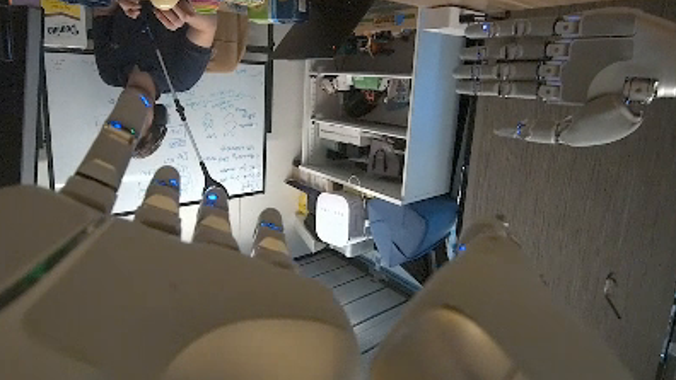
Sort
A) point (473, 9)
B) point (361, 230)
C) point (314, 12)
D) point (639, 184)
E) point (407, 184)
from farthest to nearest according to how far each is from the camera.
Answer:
1. point (361, 230)
2. point (407, 184)
3. point (639, 184)
4. point (314, 12)
5. point (473, 9)

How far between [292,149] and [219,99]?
0.68 metres

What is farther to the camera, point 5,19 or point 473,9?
point 473,9

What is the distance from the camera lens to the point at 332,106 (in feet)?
8.02

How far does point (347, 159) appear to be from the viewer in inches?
97.24

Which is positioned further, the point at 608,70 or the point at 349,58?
the point at 349,58

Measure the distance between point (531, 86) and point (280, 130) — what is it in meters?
2.11

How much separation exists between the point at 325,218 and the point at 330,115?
25.75 inches

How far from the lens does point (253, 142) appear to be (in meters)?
2.18

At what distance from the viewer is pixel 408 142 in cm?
189.9

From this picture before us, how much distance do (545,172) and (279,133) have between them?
5.129ft

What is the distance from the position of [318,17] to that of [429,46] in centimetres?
100.8

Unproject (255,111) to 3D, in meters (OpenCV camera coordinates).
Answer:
(-0.488, -0.426, 2.137)

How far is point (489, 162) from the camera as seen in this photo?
142.2 centimetres

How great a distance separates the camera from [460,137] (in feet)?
7.01

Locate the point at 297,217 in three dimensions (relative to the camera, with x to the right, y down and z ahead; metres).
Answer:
(-0.300, 0.175, 2.731)

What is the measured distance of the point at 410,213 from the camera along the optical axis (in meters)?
2.01

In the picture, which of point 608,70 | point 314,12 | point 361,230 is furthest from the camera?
point 361,230

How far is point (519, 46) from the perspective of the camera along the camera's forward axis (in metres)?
0.46

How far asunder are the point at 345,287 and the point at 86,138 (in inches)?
72.35

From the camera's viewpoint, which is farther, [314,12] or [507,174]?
[507,174]

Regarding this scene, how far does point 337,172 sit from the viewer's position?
2.33 metres

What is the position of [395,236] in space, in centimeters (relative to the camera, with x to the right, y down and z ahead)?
(29.1, 21.8, 206.6)
